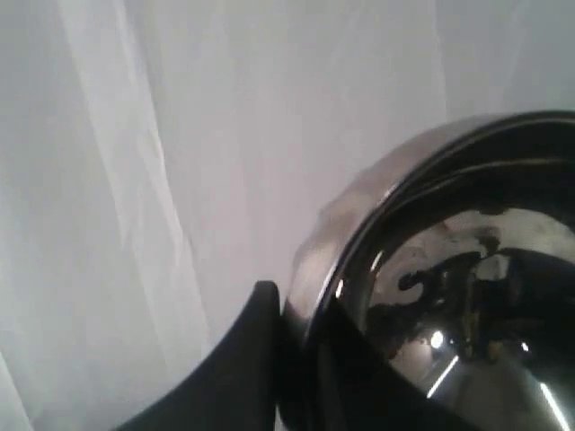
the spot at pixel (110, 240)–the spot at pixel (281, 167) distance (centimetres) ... 20.5
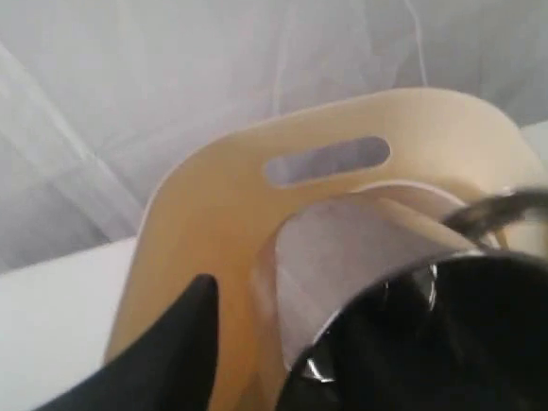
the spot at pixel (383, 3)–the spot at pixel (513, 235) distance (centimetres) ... 23.1
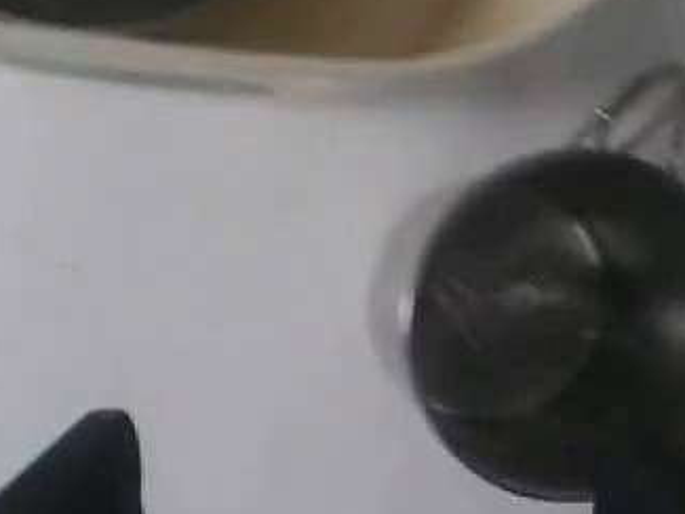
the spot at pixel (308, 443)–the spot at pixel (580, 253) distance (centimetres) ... 10.2
